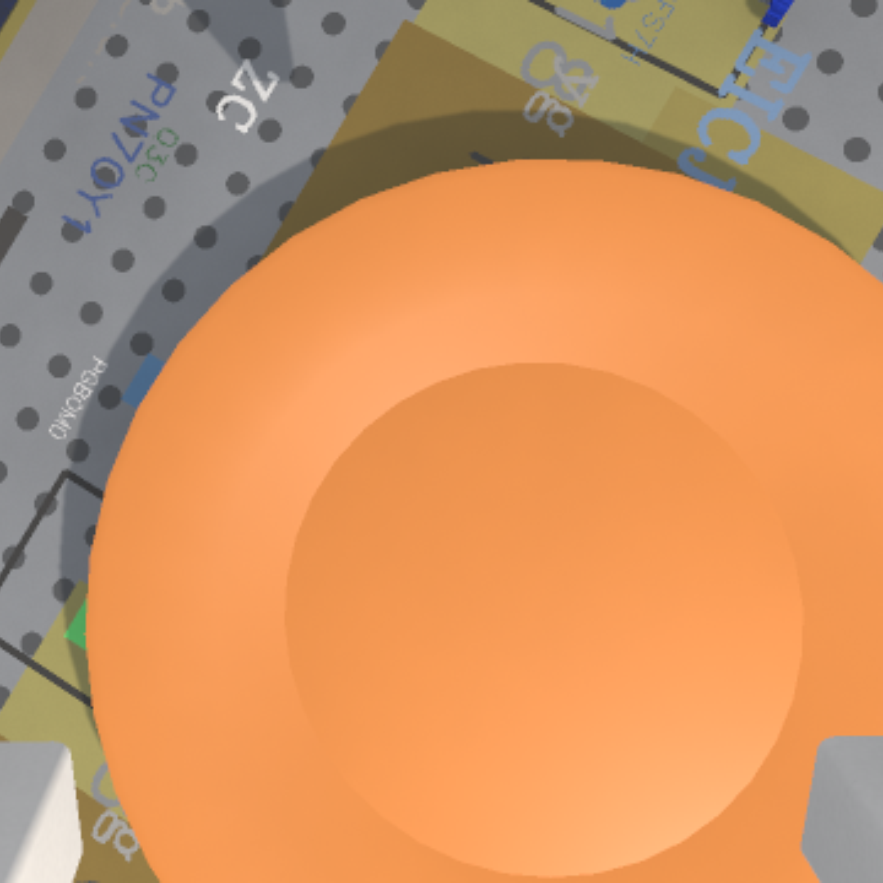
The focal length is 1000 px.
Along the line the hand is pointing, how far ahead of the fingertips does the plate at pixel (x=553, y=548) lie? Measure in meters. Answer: 0.151 m or so.
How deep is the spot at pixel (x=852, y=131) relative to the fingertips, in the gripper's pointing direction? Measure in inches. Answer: Something like 7.5 in.
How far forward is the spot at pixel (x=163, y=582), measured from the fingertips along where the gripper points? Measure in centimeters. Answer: About 14.7 cm, forward only.
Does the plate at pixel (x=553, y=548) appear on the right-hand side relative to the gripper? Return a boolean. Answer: True
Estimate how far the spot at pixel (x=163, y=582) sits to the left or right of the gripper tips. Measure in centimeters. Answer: Looks like 6.0 cm left.
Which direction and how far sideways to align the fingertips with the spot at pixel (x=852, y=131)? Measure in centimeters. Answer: Maybe 12.7 cm right.
